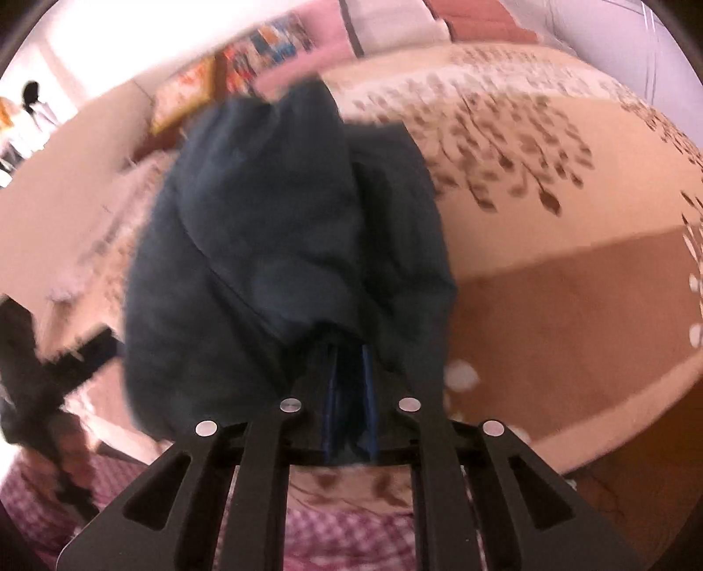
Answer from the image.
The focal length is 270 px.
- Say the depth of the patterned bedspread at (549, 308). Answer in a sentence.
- Relative to the camera, the patterned bedspread at (549, 308) sits at a depth of 16.3 centimetres.
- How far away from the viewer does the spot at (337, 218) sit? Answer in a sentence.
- Looking through the camera, the spot at (337, 218) is about 14.0 centimetres away.
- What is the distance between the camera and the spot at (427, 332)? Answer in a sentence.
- The z-distance from the camera to the spot at (427, 332) is 14.0 centimetres.
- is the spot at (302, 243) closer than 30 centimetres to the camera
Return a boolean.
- True
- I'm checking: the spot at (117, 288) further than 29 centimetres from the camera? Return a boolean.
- True
